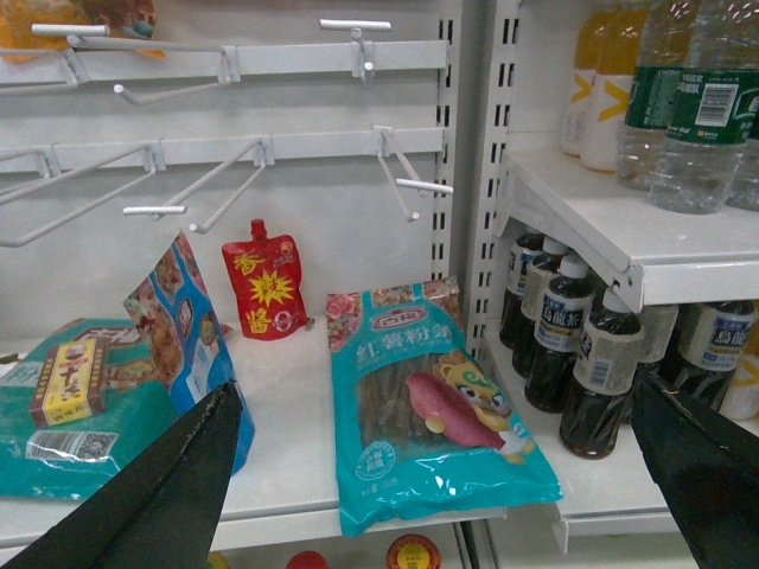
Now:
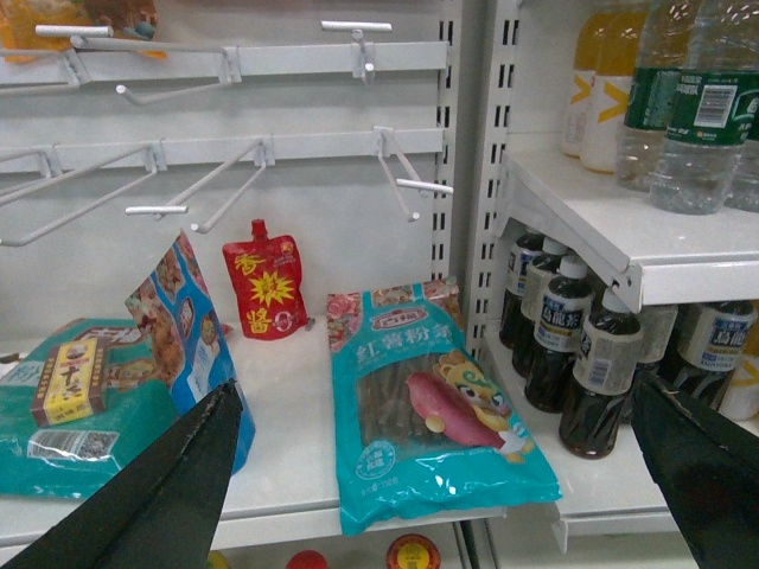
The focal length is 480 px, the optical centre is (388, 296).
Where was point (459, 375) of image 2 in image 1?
[459, 375]
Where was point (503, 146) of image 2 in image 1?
[503, 145]
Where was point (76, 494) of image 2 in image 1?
[75, 496]
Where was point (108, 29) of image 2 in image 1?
[105, 27]
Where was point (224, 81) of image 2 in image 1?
[223, 80]
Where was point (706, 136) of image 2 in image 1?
[707, 135]
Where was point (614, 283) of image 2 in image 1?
[615, 283]
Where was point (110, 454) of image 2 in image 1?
[109, 455]
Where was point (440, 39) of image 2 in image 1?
[440, 38]
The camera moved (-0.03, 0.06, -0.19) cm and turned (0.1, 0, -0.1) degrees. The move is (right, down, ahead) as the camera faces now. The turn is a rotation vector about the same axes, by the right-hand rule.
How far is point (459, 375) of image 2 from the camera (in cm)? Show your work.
In image 1: (459, 375)
Lens distortion: small
With the camera's turn undone = (459, 375) rotated by (-0.1, 0, 0.1) degrees = (459, 376)
Disparity in y = 376 − 375 = 1 px, too small to triangulate
Depth by eye ≈ 55.4 cm
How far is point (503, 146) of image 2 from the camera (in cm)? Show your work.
In image 1: (503, 145)
Lens distortion: small
With the camera's turn undone = (503, 145) rotated by (-0.1, 0, 0.1) degrees = (503, 146)
Disparity in x = 503 − 503 = 0 px, too small to triangulate
Depth by eye ≈ 66.4 cm
